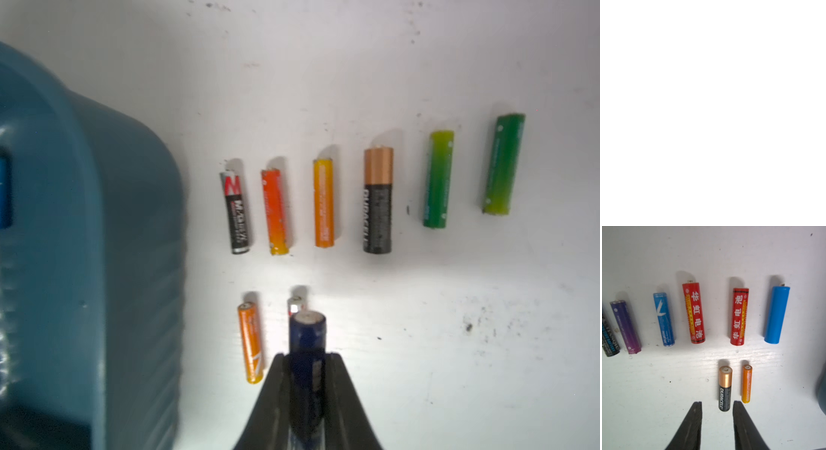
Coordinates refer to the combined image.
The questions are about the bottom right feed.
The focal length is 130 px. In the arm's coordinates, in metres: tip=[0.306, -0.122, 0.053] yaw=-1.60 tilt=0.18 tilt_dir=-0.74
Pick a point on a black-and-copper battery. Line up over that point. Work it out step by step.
Black-and-copper battery: at (724, 389)
Going straight down, the gripper lands at: (714, 371)
Gap right in the picture ≈ 0.009 m
Gap up in the picture ≈ -0.013 m
Picture right, in the arm's axes = (cos(yaw), sin(yaw)) = (cos(-1.60), sin(-1.60)) = (-0.029, -1.000)
Picture up, in the arm's axes = (-sin(yaw), cos(yaw)) = (1.000, -0.029)
Move = gap right · picture right + gap up · picture up = 0.009 · (-0.029, -1.000) + (-0.013) · (1.000, -0.029) = (-0.013, -0.009) m
New position = tip + move = (0.306, -0.122) + (-0.013, -0.009) = (0.293, -0.131) m
Length of the move = √((-0.013)² + (-0.009)²) = 0.016 m
Lined up to begin with (within 0.02 m)? 0.016 < 0.02, so yes
